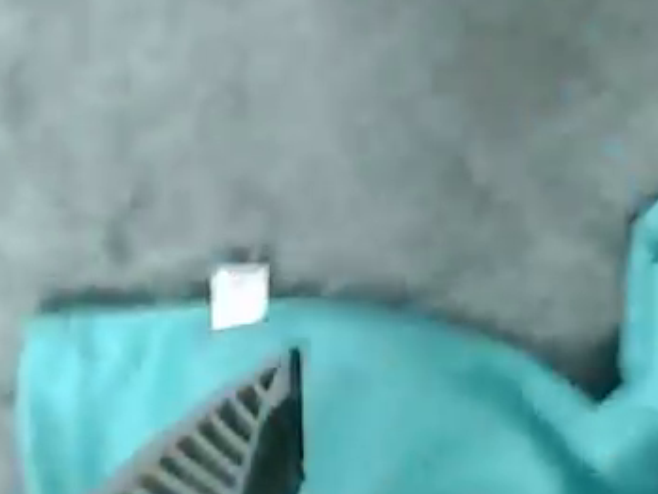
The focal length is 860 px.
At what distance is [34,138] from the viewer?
7.94 inches

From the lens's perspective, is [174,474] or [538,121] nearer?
[174,474]

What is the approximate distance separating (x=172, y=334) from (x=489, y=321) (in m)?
0.080

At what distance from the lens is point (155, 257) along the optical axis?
8.38 inches

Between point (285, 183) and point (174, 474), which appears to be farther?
point (285, 183)

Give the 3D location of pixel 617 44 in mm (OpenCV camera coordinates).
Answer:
(66, -47, 195)

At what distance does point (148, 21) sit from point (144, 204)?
0.043m

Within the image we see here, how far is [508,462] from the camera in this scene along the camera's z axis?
0.214 metres

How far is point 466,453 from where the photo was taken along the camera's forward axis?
0.703ft

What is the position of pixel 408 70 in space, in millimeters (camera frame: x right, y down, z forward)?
(18, -41, 197)

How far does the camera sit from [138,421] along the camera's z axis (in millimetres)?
218

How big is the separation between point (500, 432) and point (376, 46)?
0.325 ft

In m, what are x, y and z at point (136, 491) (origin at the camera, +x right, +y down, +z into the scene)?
(-0.022, 0.028, 0.100)

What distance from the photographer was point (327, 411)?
21.4 centimetres

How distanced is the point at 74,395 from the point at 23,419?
0.047ft

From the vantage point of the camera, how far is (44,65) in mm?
195

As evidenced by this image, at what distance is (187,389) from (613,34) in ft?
0.433

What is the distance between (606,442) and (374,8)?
0.399ft

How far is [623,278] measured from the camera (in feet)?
0.712

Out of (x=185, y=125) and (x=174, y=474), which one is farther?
(x=185, y=125)

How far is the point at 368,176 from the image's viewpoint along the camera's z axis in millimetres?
206
